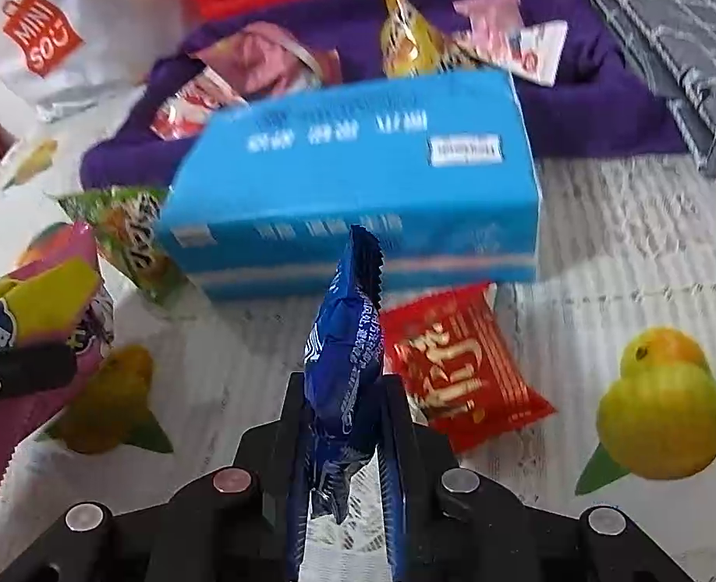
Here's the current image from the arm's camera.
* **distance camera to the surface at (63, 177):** 0.364m
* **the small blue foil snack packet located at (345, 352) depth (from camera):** 0.101m
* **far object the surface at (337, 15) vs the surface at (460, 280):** the surface at (337, 15)
